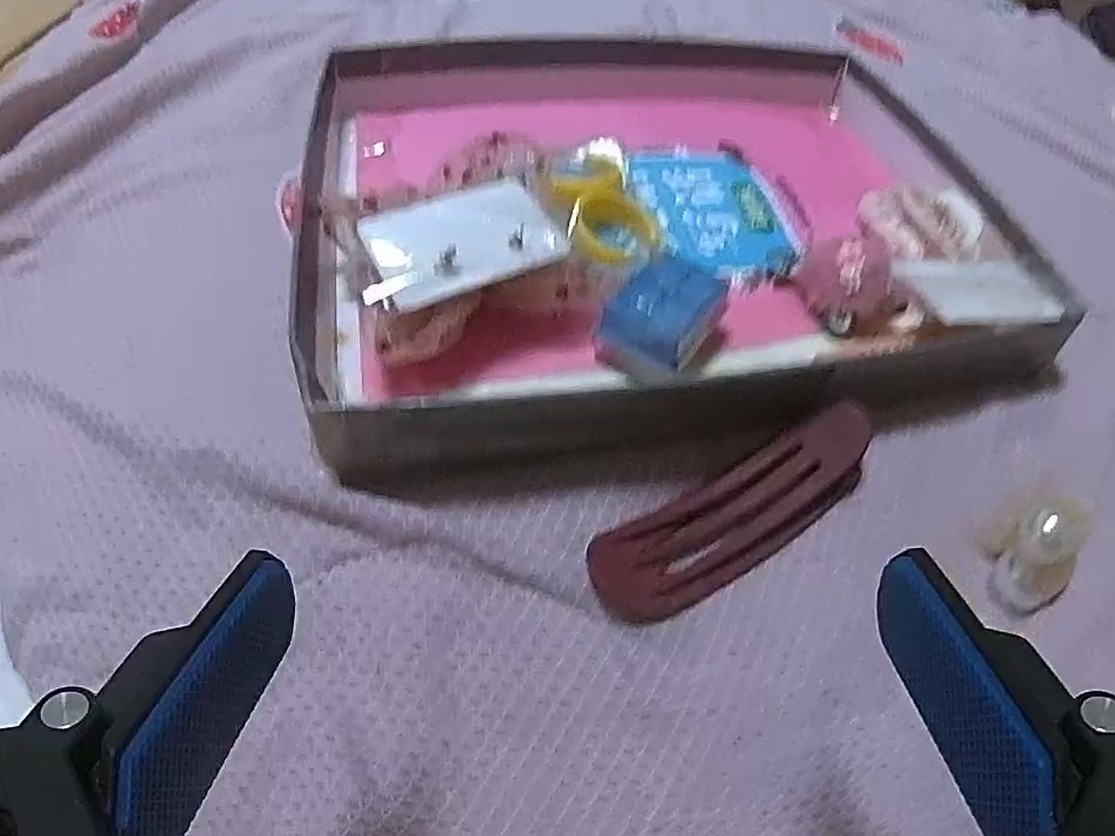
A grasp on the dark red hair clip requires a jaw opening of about 31 mm.
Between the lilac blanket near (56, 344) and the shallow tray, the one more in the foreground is the shallow tray.
